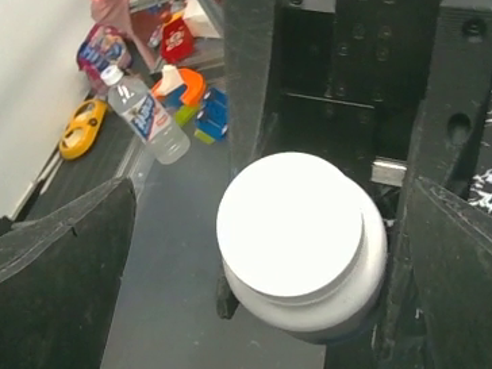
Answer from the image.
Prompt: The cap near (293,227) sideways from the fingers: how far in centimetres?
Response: right: 0.7cm

